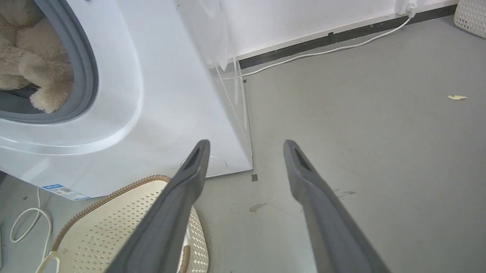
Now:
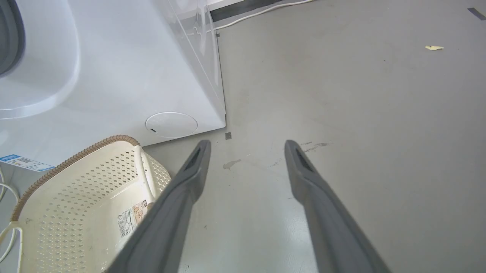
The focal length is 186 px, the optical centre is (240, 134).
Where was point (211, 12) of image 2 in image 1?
[239, 61]
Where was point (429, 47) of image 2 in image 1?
[452, 96]
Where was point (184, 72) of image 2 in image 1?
[223, 125]
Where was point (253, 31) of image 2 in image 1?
[278, 79]
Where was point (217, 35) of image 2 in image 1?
[244, 81]
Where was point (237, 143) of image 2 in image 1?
[263, 186]
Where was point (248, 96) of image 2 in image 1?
[273, 139]
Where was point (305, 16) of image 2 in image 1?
[327, 66]
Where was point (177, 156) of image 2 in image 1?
[204, 194]
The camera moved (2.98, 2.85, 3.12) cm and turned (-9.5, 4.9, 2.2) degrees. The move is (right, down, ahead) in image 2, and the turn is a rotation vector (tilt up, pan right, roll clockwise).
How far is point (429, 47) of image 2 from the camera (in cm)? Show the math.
Same point in image 1: (452, 96)
Lens distortion: too large to triangulate
Depth by eye ≈ 48.4 cm
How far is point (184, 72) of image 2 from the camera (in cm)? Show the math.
Same point in image 1: (223, 125)
Lens distortion: small
Corrected for the turn = (223, 125) rotated by (9.5, -4.9, -2.2) degrees = (205, 94)
Shift in y = 94 - 72 = 22 px
Pixels from centre = 94 - 134 = -40 px
Depth = (focal length × move down - pixels from centre × move ahead) / shift = (186 × 2.85 - (-40) × 3.12) / 22 = (530.1 - (-124.8)) / 22 = 654.9 / 22 = 29.8 cm
